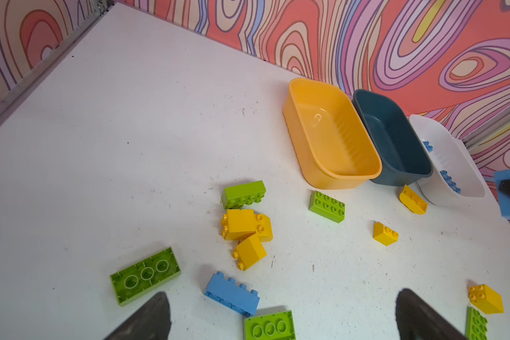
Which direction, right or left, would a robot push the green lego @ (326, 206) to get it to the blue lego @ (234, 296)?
left

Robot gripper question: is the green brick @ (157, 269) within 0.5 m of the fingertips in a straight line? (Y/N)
Y

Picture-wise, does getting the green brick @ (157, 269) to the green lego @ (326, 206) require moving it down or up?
up

